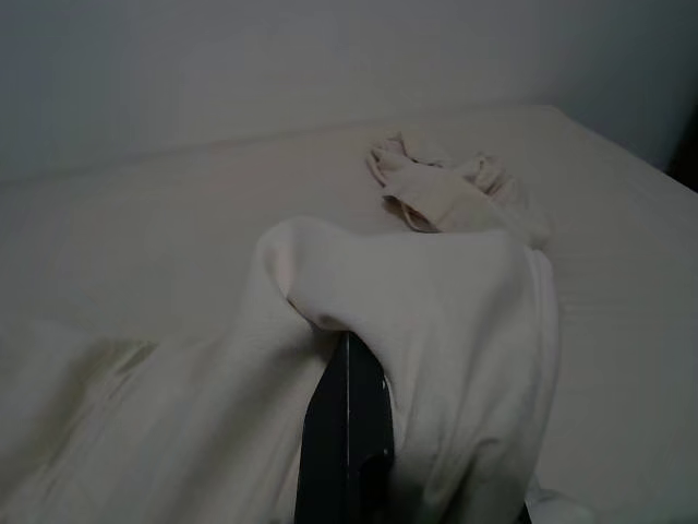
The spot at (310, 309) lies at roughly 10 centimetres from the camera.
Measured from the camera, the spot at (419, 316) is 9 centimetres away.
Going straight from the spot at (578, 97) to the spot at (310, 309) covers 121 centimetres.
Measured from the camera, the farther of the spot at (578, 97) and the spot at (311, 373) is the spot at (578, 97).
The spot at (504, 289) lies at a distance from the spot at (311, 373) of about 5 centimetres.
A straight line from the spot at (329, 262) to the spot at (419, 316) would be 3 centimetres long.
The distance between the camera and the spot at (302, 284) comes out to 11 centimetres.
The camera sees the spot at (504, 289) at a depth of 11 centimetres.
